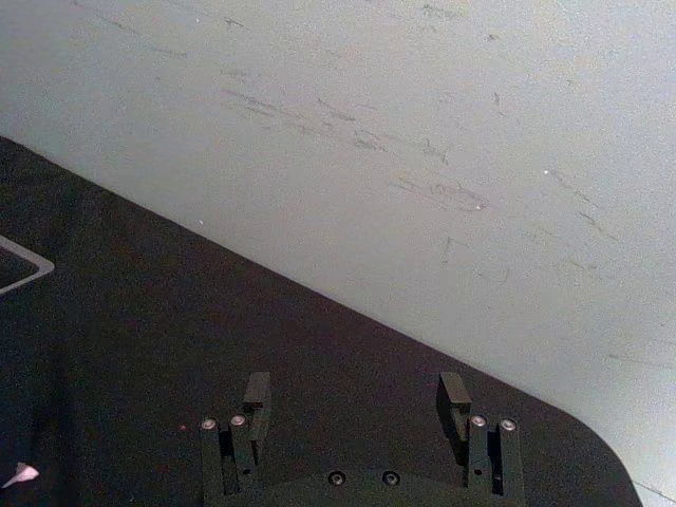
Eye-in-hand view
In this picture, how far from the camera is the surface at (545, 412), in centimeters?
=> Close to 40.5 centimeters.
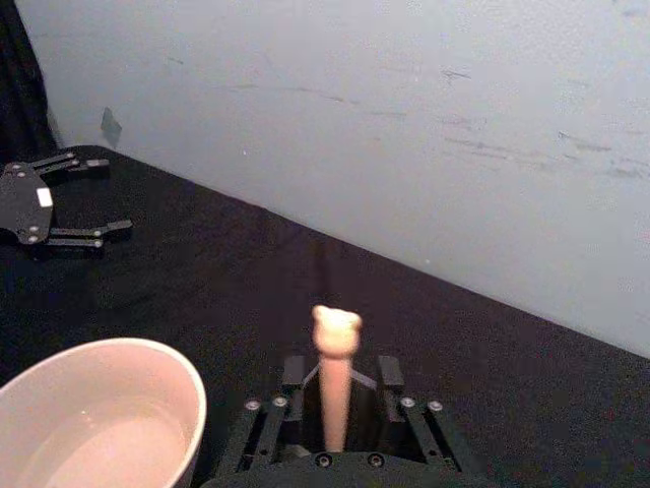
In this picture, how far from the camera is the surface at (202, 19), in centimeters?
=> Close to 50.8 centimeters.
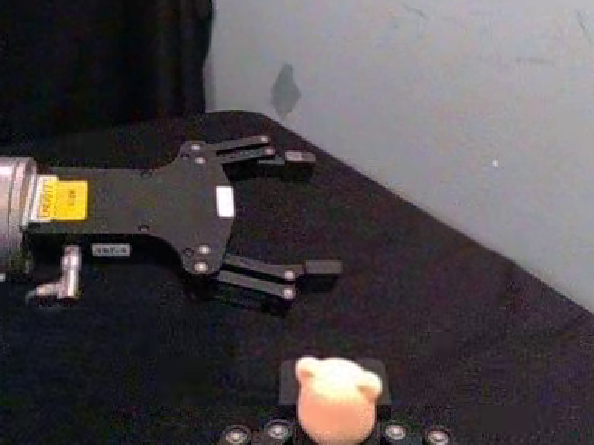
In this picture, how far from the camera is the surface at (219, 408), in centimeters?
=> Close to 36.7 centimeters.
